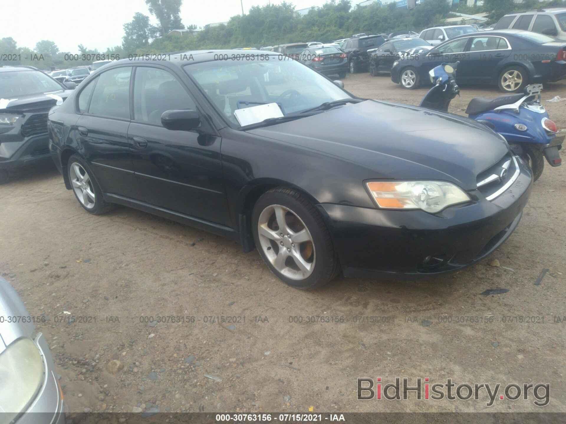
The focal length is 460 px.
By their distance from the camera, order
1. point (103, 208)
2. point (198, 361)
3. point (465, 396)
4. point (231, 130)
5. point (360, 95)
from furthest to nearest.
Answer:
point (360, 95)
point (103, 208)
point (231, 130)
point (198, 361)
point (465, 396)

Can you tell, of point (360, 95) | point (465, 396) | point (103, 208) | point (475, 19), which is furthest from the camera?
point (475, 19)

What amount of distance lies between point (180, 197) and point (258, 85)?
113cm

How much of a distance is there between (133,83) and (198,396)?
286cm

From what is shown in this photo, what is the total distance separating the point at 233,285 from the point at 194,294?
292 millimetres

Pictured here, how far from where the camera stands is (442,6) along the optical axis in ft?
128

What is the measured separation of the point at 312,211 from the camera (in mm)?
2873

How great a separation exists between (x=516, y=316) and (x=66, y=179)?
472cm

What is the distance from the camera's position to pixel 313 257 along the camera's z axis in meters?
3.10

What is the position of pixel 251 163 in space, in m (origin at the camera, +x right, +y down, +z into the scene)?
(-0.21, -0.33, 3.12)

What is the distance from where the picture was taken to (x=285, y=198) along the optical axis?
2.98 metres

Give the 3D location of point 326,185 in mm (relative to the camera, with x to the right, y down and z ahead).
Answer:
(259, -158, 2768)

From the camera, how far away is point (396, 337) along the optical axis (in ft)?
8.80

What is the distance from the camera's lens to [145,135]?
3.85m

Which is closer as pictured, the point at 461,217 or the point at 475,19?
the point at 461,217

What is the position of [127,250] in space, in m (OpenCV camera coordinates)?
(-1.42, 0.35, 4.20)

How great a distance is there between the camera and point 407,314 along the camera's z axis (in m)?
2.89

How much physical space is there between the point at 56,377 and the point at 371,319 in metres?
1.76

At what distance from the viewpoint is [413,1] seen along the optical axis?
115ft

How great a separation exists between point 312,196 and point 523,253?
1.80 meters

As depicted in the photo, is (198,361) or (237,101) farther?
(237,101)

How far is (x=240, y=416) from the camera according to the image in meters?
2.25
